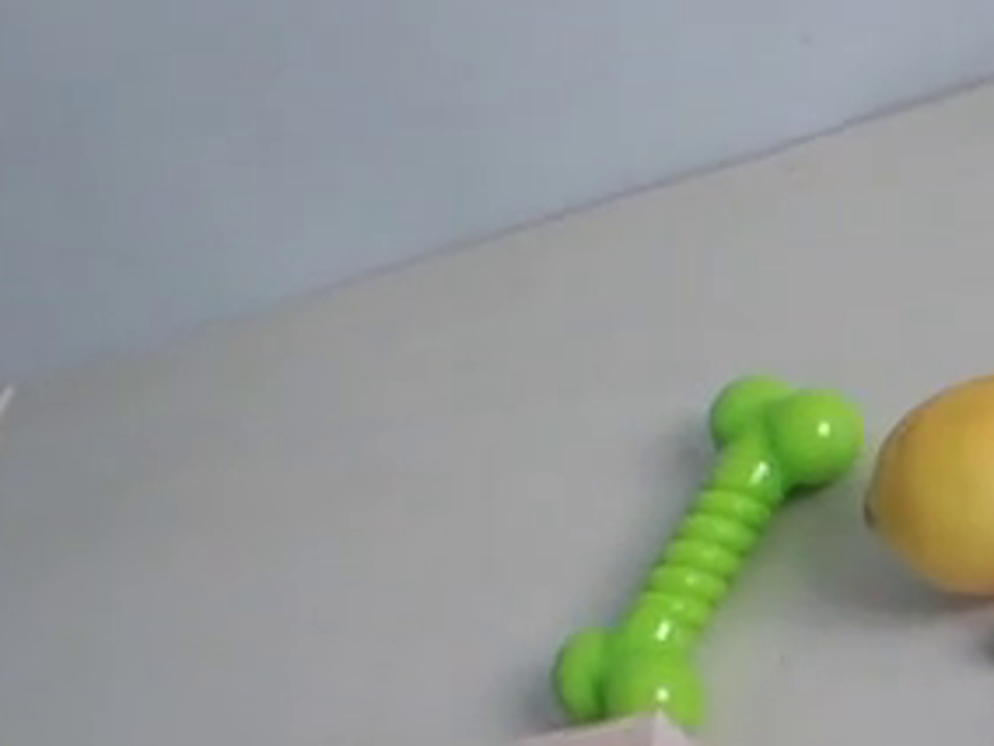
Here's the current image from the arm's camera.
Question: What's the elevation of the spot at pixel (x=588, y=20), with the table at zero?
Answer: It's 8.2 centimeters up.

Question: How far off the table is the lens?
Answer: It's 38.8 centimeters up.

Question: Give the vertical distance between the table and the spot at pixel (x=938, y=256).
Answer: It's 0.0 centimeters up.

